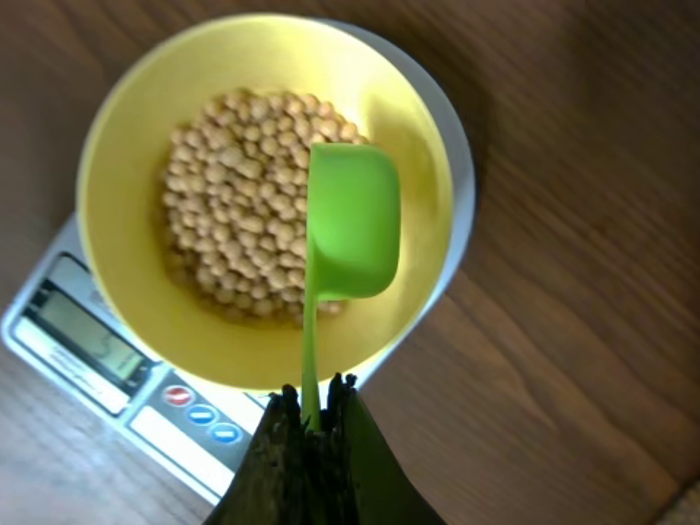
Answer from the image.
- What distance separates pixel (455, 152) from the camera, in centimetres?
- 19.3 cm
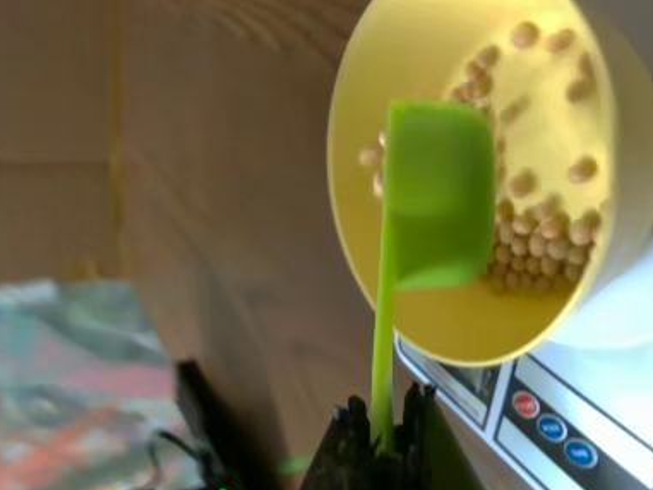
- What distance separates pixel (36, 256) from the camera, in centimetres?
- 91.2 cm
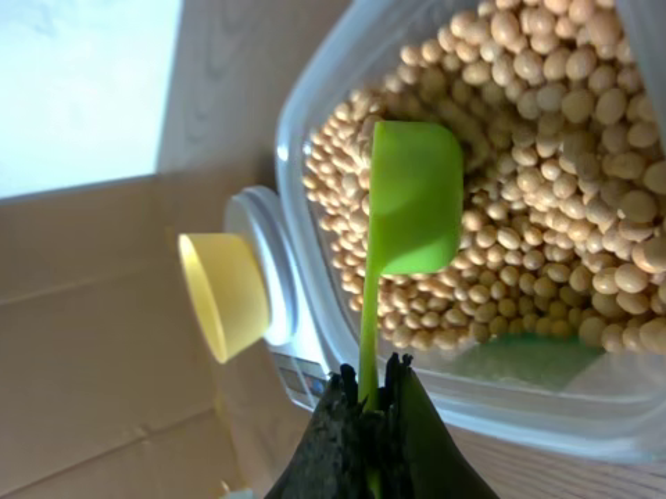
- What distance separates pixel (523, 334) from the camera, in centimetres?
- 13.9 cm
